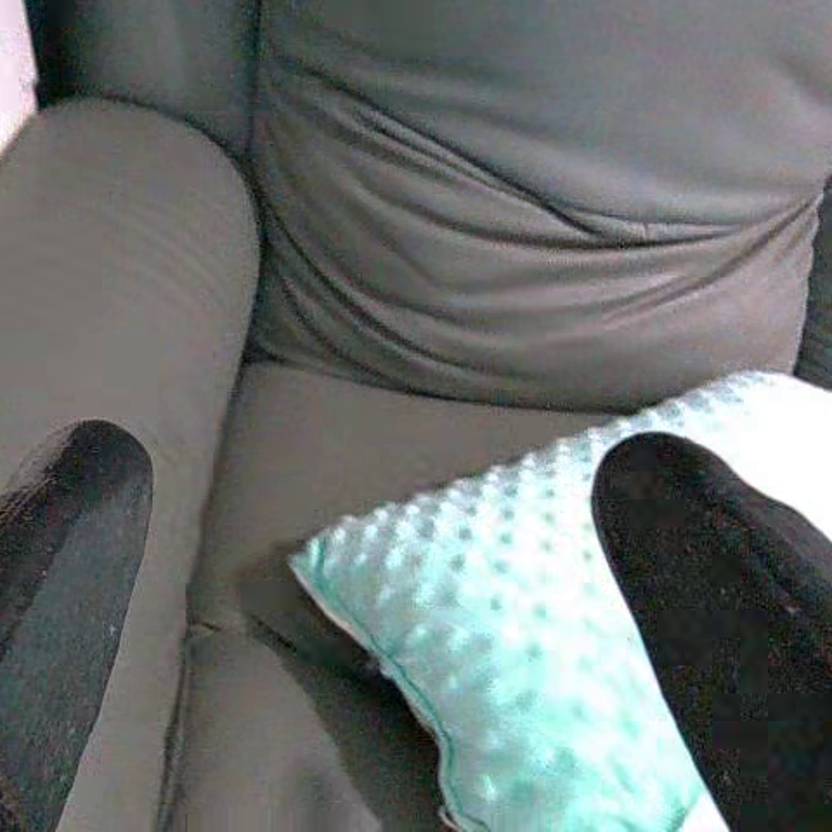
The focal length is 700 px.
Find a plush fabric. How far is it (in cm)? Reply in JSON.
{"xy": [538, 203], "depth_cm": 52.9}
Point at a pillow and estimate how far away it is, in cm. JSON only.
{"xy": [475, 588], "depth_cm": 33.3}
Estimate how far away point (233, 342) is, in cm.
51.4
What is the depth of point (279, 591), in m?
0.421
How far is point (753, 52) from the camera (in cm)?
48.9
